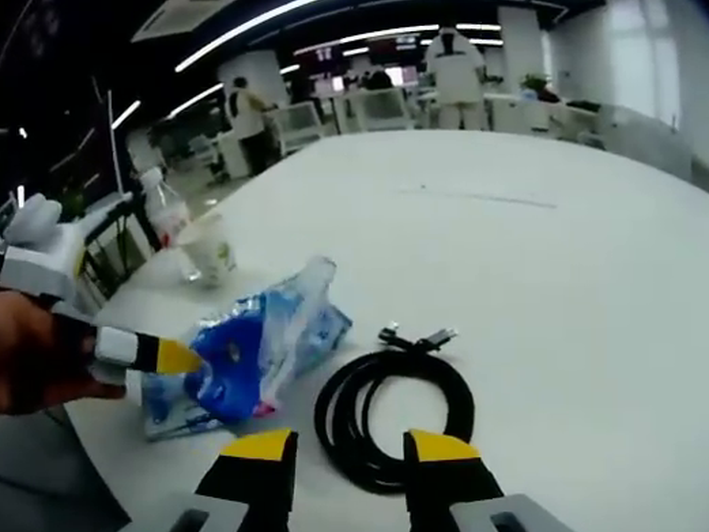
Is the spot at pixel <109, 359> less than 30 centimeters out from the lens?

yep

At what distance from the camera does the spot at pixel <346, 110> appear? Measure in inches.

Its depth is about 125.9 inches.

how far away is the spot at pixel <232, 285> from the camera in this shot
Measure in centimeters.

It's roughly 35.9 centimeters from the lens.

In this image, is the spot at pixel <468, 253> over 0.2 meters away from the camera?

yep

